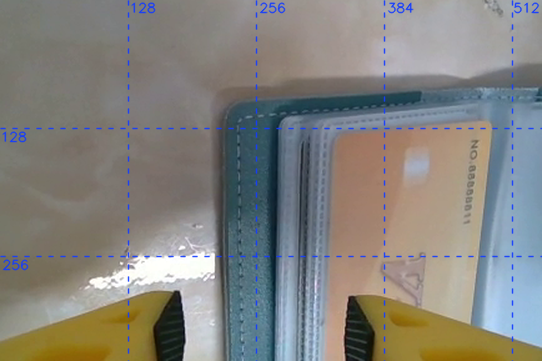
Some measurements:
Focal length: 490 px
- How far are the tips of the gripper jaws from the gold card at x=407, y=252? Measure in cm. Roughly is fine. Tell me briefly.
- The Euclidean distance from the gripper fingertips to the gold card at x=407, y=252 is 5 centimeters.
